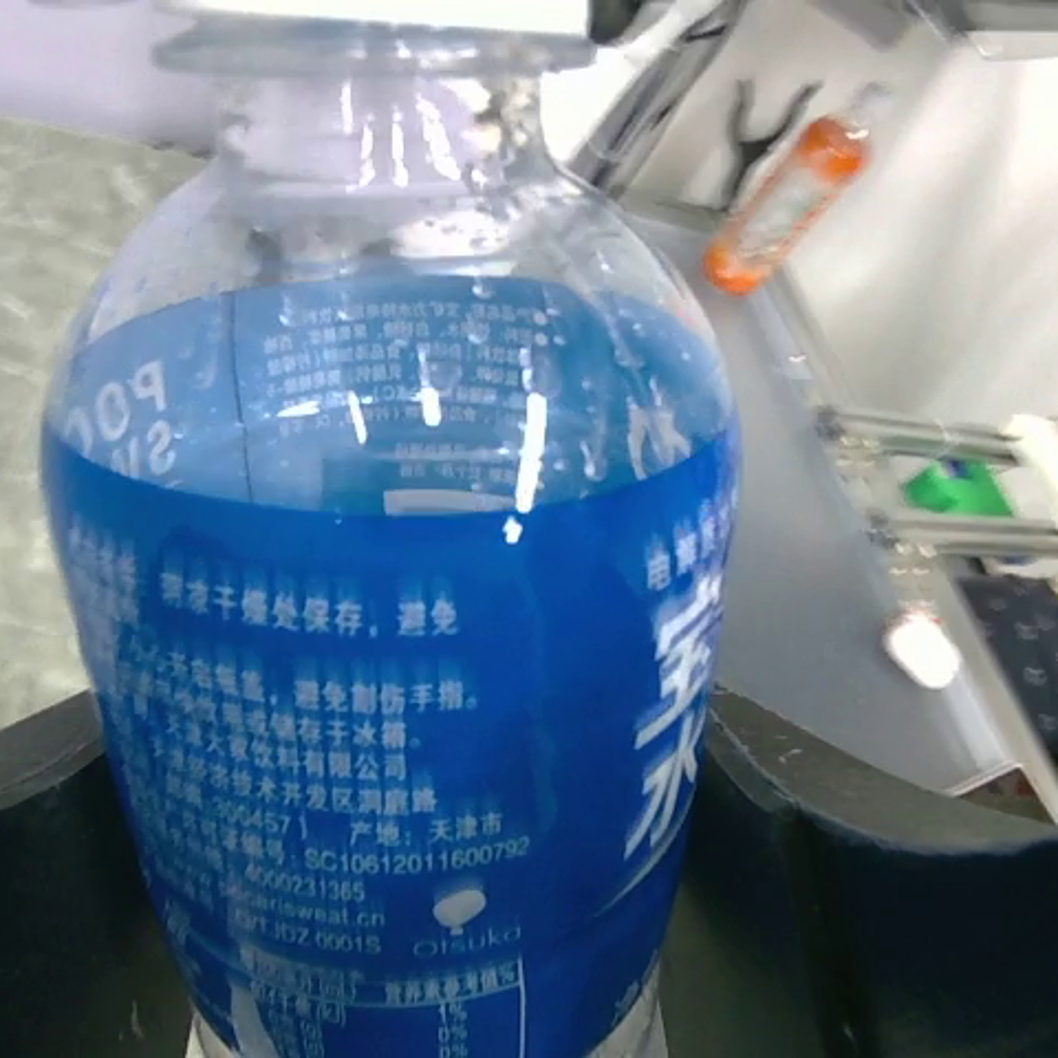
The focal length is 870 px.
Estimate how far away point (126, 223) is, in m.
0.609
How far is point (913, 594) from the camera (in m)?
0.743
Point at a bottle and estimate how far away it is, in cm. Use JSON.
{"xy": [406, 640], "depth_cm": 5.4}
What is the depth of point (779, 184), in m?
0.793
